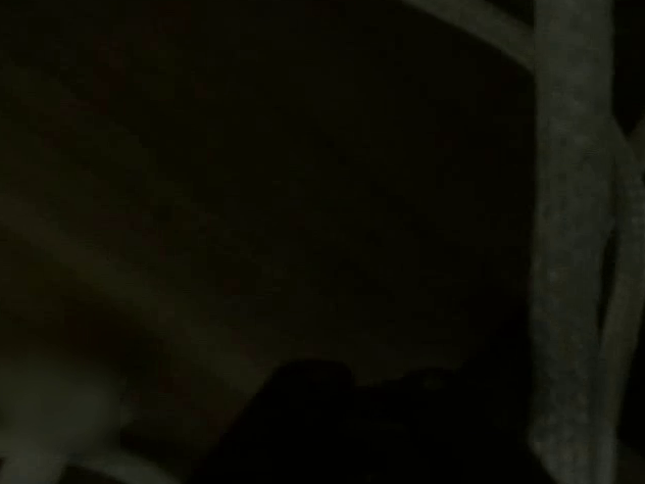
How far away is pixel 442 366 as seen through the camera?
16.5 centimetres

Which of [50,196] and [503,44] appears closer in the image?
[503,44]

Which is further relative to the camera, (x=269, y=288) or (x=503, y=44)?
(x=269, y=288)

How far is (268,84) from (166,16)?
0.074 ft

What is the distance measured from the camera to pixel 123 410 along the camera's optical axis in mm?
178

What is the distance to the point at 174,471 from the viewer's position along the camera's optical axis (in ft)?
0.596

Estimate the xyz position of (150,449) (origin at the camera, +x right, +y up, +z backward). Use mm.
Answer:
(-39, -48, -180)

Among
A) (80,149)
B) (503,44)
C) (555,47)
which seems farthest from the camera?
(80,149)

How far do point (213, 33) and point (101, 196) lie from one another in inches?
1.64

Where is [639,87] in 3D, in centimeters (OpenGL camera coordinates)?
(6.3, 3.1, -14.2)

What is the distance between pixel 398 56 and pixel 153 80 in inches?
1.91

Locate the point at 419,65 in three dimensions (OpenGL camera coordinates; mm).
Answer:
(19, 35, -146)

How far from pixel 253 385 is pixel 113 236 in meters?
0.045

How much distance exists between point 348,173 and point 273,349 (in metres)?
0.044

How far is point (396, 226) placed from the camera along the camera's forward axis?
0.516ft

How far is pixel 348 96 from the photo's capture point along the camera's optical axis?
0.492ft

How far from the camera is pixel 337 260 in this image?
161mm

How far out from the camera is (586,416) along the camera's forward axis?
130mm

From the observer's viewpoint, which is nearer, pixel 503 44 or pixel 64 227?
pixel 503 44

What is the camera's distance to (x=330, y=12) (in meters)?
0.145

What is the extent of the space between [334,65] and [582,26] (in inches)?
2.06

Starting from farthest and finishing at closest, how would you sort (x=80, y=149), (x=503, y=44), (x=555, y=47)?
(x=80, y=149), (x=503, y=44), (x=555, y=47)

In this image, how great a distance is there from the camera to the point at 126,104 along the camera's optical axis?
0.155 m
